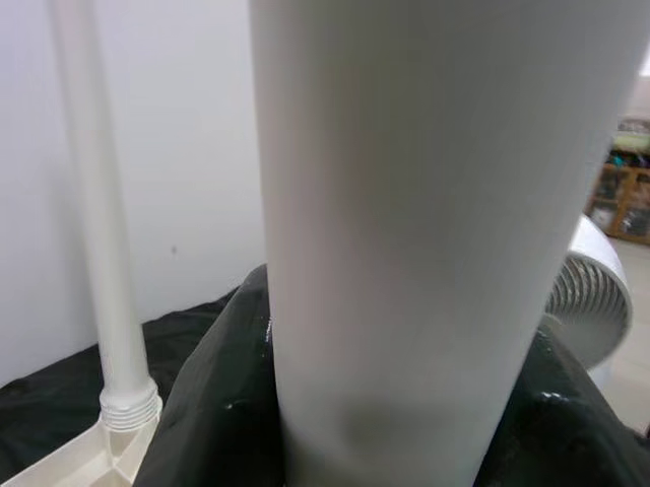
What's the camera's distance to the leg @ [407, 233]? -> 4.9 cm
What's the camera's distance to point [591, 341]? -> 54.1 cm
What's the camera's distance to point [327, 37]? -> 4.2 cm
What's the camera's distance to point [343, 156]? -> 4.7 cm
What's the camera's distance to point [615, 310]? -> 52.3 cm
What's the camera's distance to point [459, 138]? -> 4.4 cm
